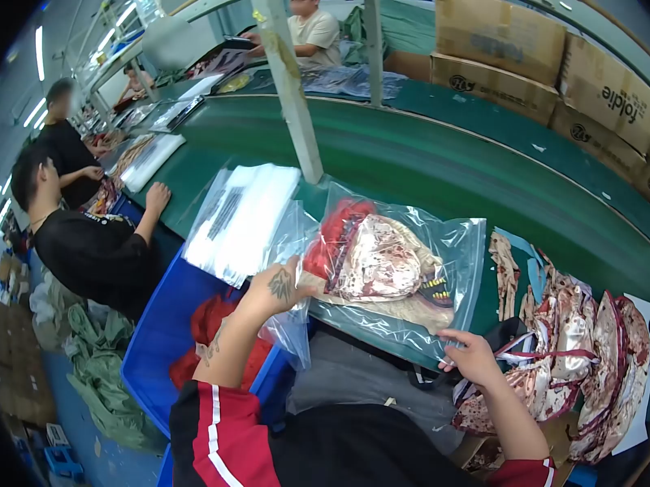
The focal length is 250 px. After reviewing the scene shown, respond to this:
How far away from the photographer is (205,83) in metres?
1.329

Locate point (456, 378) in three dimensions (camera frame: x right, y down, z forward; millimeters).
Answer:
(251, 263, 384)

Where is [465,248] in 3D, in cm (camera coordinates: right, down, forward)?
(29.4, 0.8, 46.5)

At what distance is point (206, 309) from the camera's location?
871 millimetres

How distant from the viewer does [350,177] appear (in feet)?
2.275

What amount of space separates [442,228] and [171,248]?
2.836ft

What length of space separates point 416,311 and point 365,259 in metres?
0.144

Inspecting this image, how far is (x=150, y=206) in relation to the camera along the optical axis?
708mm

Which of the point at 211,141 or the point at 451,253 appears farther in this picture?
the point at 211,141

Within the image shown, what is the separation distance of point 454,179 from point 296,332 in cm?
55.8

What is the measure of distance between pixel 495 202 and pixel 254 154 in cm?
74.7

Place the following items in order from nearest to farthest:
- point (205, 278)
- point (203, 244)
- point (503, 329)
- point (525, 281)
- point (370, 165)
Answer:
point (503, 329)
point (525, 281)
point (203, 244)
point (370, 165)
point (205, 278)

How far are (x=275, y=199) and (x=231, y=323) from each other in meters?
0.387

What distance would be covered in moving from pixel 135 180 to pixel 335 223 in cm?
103.4

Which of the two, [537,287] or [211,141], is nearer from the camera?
[537,287]

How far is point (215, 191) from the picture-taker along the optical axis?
2.369 feet

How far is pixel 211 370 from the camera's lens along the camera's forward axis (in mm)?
342

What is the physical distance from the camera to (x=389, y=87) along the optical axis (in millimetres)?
880

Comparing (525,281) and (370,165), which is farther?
(370,165)

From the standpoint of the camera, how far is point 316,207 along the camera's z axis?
2.072 feet

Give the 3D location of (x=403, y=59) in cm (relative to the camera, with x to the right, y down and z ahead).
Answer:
(65.7, -164.7, 170.3)

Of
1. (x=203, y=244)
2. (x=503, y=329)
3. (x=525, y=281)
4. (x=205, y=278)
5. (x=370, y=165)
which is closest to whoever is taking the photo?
(x=503, y=329)

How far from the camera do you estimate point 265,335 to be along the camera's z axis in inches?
21.35
